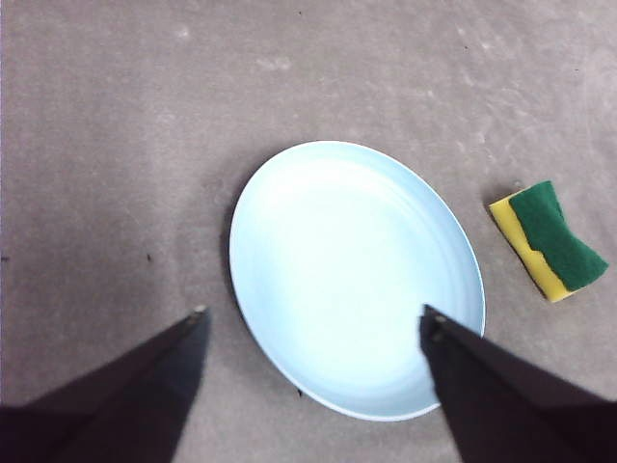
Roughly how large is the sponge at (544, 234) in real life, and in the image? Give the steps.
Real size ≈ 9.9 cm
Opposite edges: (516, 192), (581, 288)
Apparent size = √((581 − 516)² + (288 − 192)²) = 116 px
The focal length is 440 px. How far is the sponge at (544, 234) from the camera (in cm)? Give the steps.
Depth = focal length × real size / apparent size = 440 × 9.9 / 116 = 37.6 cm
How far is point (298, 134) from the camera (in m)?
0.368
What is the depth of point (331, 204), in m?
0.342
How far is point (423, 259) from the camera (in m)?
0.357
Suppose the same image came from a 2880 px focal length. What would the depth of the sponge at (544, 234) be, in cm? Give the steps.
Depth = focal length × real size / apparent size = 2880 × 9.9 / 116 = 245.8 cm
